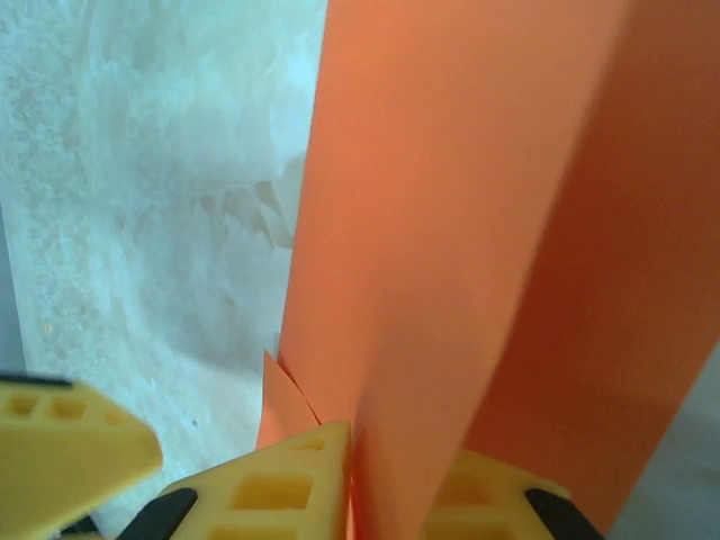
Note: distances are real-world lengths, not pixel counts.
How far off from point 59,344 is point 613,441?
0.421 meters

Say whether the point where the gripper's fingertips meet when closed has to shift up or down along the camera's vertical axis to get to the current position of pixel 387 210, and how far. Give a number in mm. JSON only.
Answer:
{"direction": "up", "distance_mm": 50}

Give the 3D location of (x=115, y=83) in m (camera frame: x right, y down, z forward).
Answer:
(-0.115, -0.090, 0.206)

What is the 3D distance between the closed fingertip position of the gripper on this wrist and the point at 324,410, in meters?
0.036

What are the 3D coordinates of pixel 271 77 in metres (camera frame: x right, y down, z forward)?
(-0.025, -0.057, 0.126)

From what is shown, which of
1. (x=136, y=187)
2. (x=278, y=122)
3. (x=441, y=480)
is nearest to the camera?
(x=441, y=480)

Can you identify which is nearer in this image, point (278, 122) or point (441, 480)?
point (441, 480)

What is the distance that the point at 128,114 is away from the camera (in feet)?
0.655

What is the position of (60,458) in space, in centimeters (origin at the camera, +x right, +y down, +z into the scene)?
(-8.1, 5.0, 11.8)

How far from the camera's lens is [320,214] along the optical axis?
120mm

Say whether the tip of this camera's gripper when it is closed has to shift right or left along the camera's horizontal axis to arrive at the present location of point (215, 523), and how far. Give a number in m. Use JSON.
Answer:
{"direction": "left", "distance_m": 0.019}

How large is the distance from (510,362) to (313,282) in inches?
2.39

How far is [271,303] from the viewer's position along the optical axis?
0.143 metres

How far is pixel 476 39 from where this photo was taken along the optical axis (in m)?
0.081

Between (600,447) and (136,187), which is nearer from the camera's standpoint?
(600,447)

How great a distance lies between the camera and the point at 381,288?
10.8 cm

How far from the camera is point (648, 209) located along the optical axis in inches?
2.68

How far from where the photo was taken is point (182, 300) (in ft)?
0.620

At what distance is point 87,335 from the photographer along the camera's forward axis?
0.305 meters

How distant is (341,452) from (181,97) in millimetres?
146

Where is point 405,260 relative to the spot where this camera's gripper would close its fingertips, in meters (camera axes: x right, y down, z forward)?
(0.010, -0.039, 0.008)

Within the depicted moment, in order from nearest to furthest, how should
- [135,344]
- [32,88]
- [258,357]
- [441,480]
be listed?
[441,480] < [258,357] < [135,344] < [32,88]

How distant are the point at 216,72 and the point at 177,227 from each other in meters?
0.066

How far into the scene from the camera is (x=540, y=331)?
0.267ft

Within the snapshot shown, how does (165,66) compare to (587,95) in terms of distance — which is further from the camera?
(165,66)

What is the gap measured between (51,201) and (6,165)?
0.507 ft

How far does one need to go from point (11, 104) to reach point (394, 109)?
0.413m
